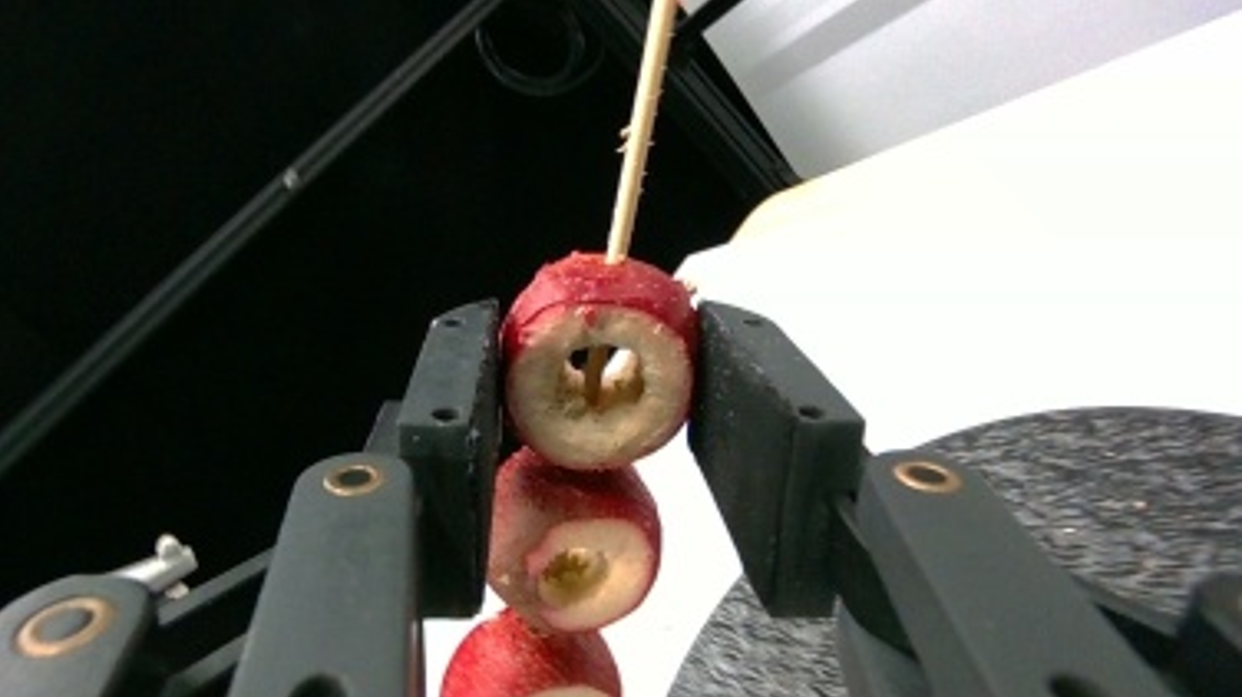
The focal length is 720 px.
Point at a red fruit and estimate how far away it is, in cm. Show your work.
Pixel: (523, 672)
Edges: (450, 662), (612, 662)
Apparent size = 612 − 450 = 162 px
True size ≈ 2.8 cm
Depth = focal length × true size ÷ apparent size = 720 × 2.8 ÷ 162 = 12.4 cm
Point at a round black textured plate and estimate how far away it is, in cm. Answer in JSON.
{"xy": [1118, 477], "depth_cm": 18.6}
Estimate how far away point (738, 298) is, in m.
0.506
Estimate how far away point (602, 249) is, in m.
1.512
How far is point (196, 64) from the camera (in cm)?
121.9
